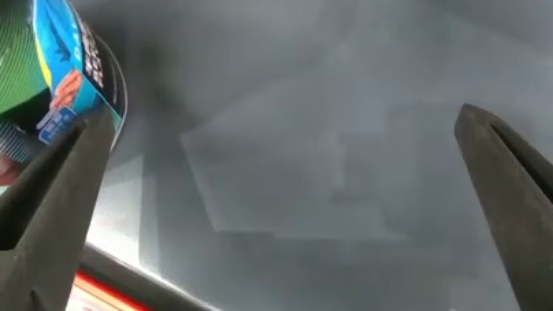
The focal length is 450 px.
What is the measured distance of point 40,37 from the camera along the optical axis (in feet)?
0.33

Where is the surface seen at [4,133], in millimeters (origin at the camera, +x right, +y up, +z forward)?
(-65, 5, 103)

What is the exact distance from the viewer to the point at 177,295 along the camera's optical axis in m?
0.14

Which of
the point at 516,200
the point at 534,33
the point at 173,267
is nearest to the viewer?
the point at 516,200

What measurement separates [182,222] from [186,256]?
1.1cm

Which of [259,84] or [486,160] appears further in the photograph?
[259,84]

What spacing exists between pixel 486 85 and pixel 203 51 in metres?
0.10

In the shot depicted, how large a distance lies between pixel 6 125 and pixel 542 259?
11.8 centimetres

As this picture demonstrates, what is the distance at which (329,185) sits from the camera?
0.504 feet

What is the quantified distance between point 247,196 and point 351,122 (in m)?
0.04

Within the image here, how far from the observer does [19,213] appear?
0.09 metres

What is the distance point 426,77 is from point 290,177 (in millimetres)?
63

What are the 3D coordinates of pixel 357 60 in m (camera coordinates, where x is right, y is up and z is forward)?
(0.030, 0.035, 0.167)

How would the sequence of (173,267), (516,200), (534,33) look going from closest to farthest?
(516,200)
(173,267)
(534,33)

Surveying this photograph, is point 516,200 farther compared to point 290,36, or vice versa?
point 290,36

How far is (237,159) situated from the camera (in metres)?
0.15

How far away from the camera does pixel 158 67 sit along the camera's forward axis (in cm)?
16.0

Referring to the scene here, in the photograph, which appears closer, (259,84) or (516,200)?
(516,200)

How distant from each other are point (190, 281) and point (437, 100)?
10.6cm

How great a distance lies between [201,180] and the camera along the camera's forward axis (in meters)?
0.15

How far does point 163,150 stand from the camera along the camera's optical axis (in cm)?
15.2

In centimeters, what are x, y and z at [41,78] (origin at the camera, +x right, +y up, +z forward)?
(-5.7, 1.8, 10.5)

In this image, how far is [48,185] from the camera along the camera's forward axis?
0.304 ft
